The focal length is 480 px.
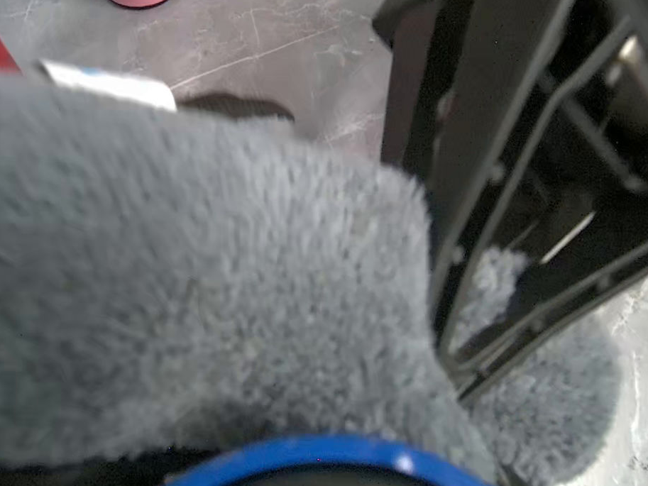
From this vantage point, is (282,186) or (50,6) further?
(50,6)

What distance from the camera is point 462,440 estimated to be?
0.073 m

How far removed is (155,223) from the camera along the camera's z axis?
61 millimetres

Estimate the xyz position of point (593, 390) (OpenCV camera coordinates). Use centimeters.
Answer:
(6.0, 3.0, 10.5)

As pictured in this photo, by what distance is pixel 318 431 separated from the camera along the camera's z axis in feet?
0.220

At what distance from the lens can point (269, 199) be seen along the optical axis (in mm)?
66

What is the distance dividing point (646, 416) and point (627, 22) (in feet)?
0.855

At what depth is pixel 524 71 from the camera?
0.232 feet

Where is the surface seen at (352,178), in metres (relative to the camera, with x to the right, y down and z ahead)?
(0.004, -0.010, 0.074)

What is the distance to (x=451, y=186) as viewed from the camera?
7.8cm

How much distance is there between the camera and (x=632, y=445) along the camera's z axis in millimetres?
255

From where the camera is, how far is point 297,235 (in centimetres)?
6.6

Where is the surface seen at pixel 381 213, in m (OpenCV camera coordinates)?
(0.009, -0.004, 0.074)

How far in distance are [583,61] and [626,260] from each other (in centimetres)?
4.1

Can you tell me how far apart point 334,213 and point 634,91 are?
0.054m

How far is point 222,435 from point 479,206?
0.052 m

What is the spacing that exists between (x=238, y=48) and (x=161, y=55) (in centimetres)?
5.9

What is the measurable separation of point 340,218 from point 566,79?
0.137ft

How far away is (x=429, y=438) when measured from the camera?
7.1cm
